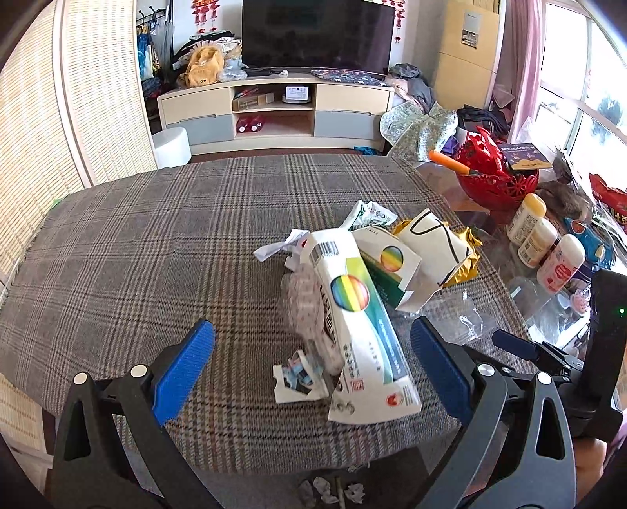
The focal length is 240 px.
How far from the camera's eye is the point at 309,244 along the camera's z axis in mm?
210

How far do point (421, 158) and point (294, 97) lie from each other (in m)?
0.858

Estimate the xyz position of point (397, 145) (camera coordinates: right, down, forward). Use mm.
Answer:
(533, -689, 1373)

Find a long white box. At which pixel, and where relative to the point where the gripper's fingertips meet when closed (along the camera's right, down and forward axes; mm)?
[361, 333], offset (32, 21, 28)

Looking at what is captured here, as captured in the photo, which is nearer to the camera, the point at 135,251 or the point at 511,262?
the point at 135,251

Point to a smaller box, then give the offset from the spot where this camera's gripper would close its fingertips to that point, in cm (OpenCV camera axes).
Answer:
(392,266), offset (6.8, -2.3, 7.3)

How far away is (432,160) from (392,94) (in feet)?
3.847

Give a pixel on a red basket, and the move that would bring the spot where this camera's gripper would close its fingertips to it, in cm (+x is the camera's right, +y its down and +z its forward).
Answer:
(494, 184), offset (33.6, -16.2, 21.6)

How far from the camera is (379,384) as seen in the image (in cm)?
14.3

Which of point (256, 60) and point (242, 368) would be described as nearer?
point (242, 368)

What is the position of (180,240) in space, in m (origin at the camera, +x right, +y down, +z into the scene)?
(-0.189, -0.017, 0.305)

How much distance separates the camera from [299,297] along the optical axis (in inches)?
8.23

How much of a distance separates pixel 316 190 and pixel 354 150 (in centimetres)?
123.7

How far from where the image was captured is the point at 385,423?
0.553 feet

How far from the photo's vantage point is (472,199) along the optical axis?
1.402 ft

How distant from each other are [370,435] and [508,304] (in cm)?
25.5

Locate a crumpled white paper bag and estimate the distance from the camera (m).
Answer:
(435, 243), 0.190 m

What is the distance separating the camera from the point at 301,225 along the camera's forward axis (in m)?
0.339

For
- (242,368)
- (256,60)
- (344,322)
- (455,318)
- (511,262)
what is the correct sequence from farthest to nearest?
(256,60), (511,262), (455,318), (242,368), (344,322)

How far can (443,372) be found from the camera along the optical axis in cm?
7.4

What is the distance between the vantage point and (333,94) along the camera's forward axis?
1201mm
